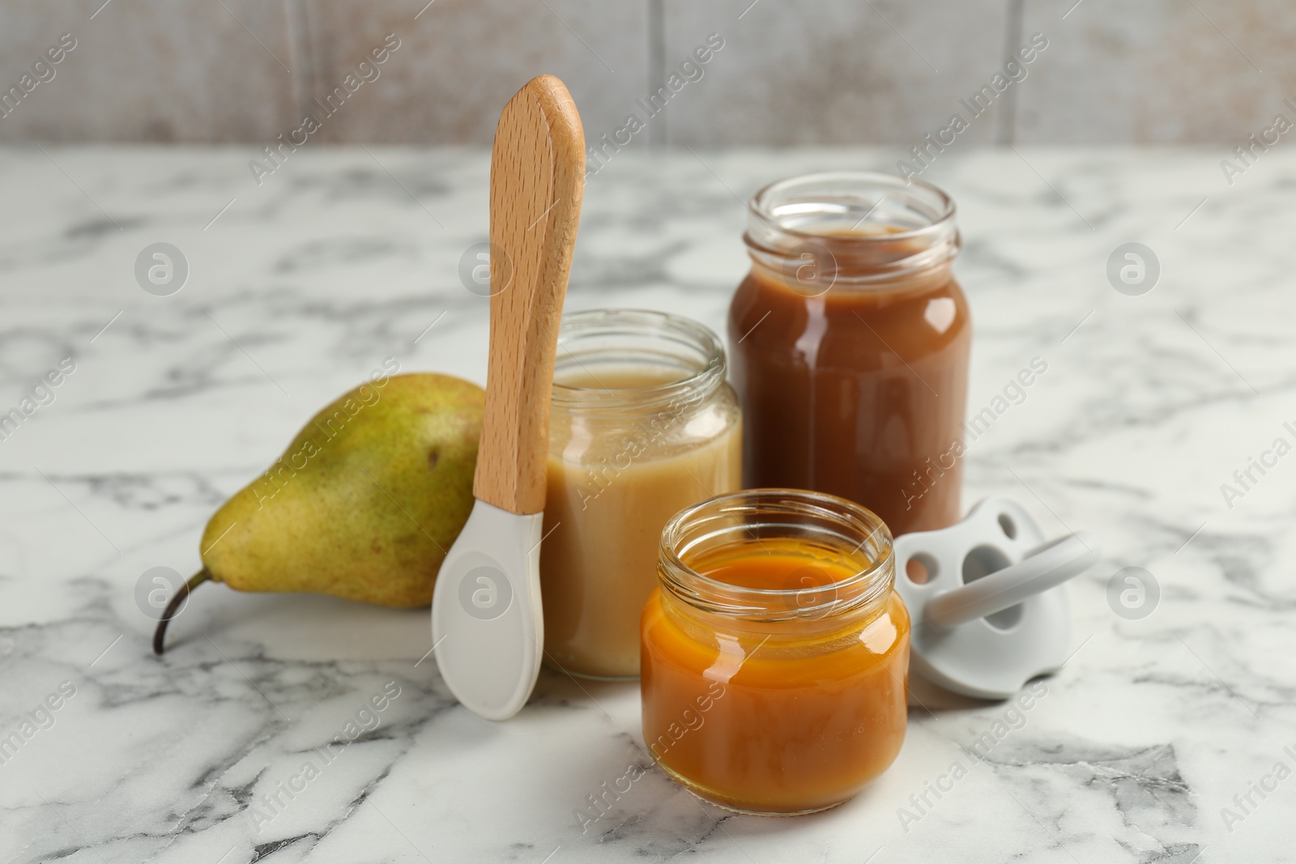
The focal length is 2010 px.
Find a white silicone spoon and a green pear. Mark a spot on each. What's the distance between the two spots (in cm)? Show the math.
White silicone spoon: at (515, 407), depth ≈ 44.4 cm
Green pear: at (355, 500), depth ≈ 48.2 cm
Difference in the image plane ≈ 4.6 cm
Depth difference = 48.2 - 44.4 = 3.8 cm
Straight-line distance = √(difference in the image plane² + depth difference²) = √(4.6² + 3.8²) = 6.0 cm
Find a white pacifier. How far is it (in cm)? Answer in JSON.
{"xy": [989, 598], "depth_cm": 45.0}
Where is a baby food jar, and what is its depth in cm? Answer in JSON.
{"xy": [626, 473], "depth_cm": 45.9}
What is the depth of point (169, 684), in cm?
47.5
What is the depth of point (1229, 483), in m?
0.551
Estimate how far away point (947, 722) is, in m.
0.459
